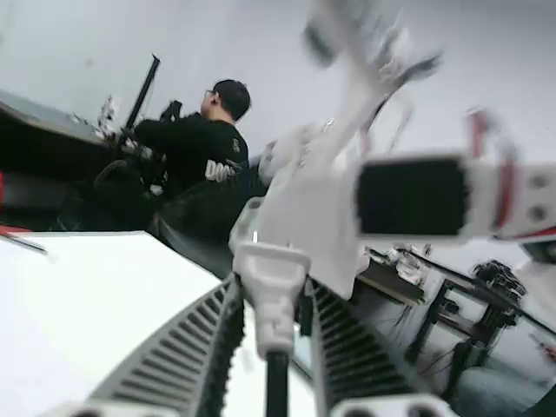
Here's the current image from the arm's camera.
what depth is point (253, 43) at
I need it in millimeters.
I'd estimate 2621 mm.
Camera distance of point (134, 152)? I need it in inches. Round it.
75 in from the camera.
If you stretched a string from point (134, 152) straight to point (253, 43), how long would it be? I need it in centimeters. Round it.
Looks like 122 cm.
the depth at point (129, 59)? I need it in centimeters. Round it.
Looks like 228 cm.
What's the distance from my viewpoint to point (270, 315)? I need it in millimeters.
113 mm.
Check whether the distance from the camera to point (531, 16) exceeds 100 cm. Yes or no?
Yes
